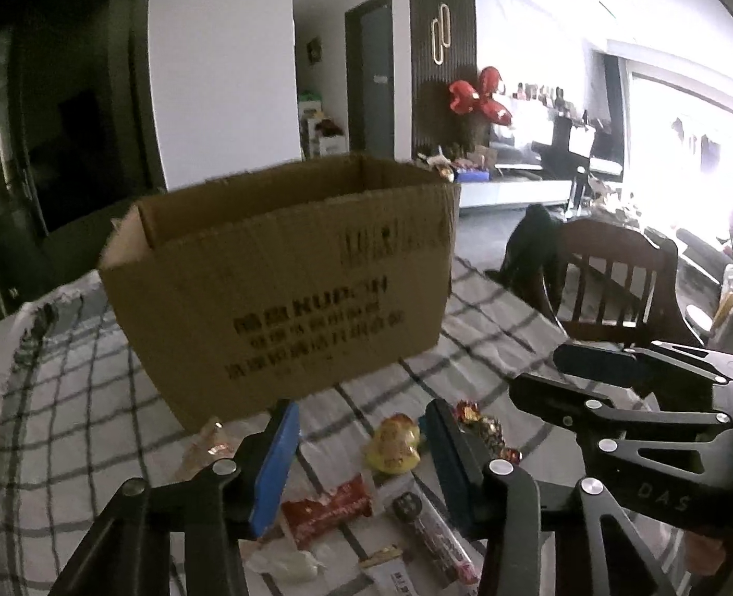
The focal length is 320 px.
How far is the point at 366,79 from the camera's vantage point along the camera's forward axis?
2.68 meters

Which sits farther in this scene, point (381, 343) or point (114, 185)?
point (114, 185)

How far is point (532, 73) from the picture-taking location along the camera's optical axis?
7.554 ft

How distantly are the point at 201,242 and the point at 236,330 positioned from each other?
6.0 centimetres

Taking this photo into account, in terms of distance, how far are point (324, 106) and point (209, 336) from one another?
13.472 ft

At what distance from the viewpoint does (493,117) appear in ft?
6.81

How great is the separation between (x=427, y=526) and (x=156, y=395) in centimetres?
24.9

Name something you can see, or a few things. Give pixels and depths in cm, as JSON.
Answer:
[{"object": "open-topped cardboard box", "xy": [282, 294], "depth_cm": 18.2}]

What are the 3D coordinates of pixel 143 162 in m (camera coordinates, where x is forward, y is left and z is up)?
(1.029, 0.932, 0.598)

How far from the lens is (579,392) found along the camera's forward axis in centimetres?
10.8

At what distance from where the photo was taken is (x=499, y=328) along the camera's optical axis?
1.001 feet

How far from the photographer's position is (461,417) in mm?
215

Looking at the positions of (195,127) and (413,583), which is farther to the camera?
(195,127)

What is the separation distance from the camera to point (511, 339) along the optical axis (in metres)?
0.29

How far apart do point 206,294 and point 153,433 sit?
0.493 ft

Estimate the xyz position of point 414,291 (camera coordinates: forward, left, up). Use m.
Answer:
(0.232, -0.035, 0.005)

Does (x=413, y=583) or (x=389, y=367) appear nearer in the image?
(x=413, y=583)

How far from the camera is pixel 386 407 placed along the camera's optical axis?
234 millimetres
